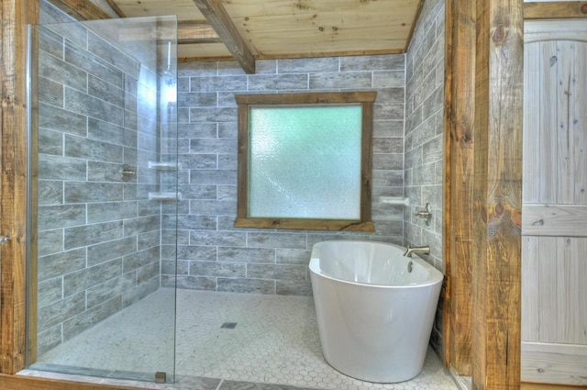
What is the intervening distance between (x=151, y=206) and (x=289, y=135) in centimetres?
139

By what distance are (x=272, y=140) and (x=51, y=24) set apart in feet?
5.59

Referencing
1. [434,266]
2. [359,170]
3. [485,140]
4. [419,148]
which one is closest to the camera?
[485,140]

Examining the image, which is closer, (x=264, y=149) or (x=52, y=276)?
(x=52, y=276)

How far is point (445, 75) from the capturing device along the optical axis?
1535mm

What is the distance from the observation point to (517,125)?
99cm

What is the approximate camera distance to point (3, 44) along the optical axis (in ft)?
4.69

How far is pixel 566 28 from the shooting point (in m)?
1.44

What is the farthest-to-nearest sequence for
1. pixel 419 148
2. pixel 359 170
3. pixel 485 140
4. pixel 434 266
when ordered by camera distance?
1. pixel 359 170
2. pixel 419 148
3. pixel 434 266
4. pixel 485 140

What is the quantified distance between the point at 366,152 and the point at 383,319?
5.28 feet

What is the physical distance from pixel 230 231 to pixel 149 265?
80cm

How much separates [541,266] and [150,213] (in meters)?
2.41

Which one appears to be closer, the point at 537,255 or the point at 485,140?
the point at 485,140

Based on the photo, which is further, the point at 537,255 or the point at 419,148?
the point at 419,148

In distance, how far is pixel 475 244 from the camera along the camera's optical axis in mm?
1073

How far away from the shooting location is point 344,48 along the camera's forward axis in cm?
256

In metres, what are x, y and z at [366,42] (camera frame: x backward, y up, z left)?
(-2.46, 1.37, -0.65)

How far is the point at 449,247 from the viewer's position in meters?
1.50

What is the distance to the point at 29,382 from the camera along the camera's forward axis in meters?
1.41

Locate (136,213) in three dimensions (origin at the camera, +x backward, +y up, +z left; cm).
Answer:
(-200, -13, 115)

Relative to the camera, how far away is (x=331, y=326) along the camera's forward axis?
148 centimetres

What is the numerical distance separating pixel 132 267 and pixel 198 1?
189 centimetres

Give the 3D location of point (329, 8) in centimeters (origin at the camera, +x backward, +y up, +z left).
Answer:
(-205, 139, -27)
